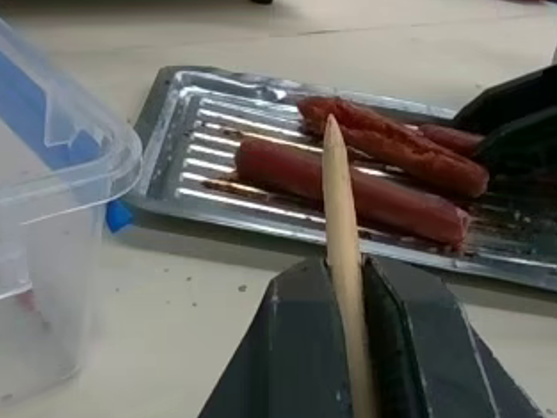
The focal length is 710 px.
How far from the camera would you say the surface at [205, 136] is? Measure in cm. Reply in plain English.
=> The z-distance from the camera to the surface at [205, 136] is 30.7 cm.
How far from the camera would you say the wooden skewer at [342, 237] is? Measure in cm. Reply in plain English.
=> The z-distance from the camera to the wooden skewer at [342, 237] is 11.3 cm.
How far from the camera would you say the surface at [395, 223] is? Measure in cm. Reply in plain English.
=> The z-distance from the camera to the surface at [395, 223] is 27.1 cm.
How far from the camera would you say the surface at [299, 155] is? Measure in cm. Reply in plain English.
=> The z-distance from the camera to the surface at [299, 155] is 28.4 cm.
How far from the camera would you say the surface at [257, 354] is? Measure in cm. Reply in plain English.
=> The z-distance from the camera to the surface at [257, 354] is 7.3 cm.
